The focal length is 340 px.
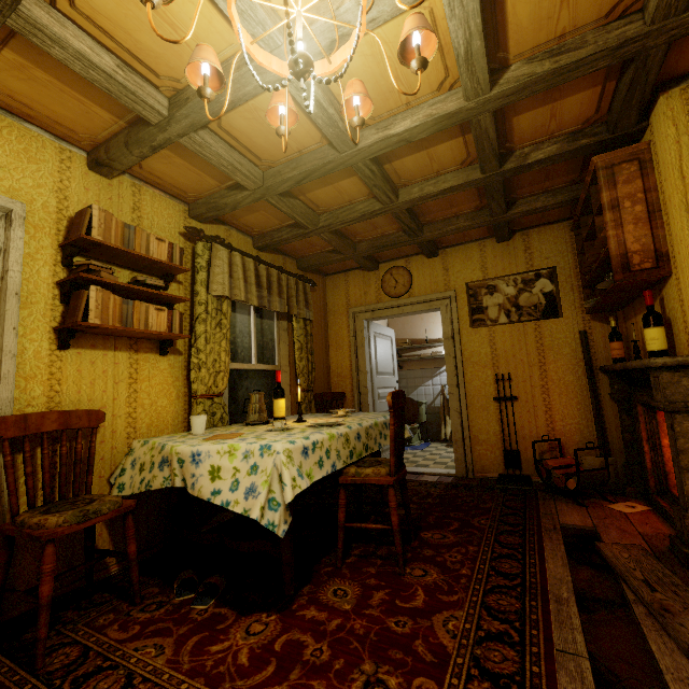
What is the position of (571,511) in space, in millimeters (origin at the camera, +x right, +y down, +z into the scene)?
(1927, 1424, 2930)

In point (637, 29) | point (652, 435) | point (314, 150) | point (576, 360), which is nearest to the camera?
point (637, 29)

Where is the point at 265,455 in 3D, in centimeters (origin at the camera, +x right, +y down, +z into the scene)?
(-42, 59, 182)

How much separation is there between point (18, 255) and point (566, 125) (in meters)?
3.68

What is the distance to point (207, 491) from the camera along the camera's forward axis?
6.04 ft

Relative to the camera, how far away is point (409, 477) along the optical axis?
170 inches

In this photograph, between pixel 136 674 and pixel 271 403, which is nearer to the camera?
pixel 136 674

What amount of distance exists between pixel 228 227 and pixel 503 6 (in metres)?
2.83

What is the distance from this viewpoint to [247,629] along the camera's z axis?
5.52ft

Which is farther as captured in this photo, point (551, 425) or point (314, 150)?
point (551, 425)

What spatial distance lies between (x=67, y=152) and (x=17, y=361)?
145 cm

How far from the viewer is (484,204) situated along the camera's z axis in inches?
138

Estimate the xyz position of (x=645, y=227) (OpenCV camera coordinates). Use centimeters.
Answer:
(203, -79, 233)

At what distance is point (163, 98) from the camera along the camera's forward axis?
2.03 meters

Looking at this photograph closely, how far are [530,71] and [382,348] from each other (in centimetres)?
391

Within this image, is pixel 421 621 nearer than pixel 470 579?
Yes

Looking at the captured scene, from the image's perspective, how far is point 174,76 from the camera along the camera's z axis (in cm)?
193

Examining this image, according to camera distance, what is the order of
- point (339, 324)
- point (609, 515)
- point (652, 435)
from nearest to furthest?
point (609, 515)
point (652, 435)
point (339, 324)

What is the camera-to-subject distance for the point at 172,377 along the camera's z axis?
9.41ft

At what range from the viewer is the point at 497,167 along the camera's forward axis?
2.73 m

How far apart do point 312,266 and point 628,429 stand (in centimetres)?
389

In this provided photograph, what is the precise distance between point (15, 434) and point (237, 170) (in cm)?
215

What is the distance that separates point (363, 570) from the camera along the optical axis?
2168 mm
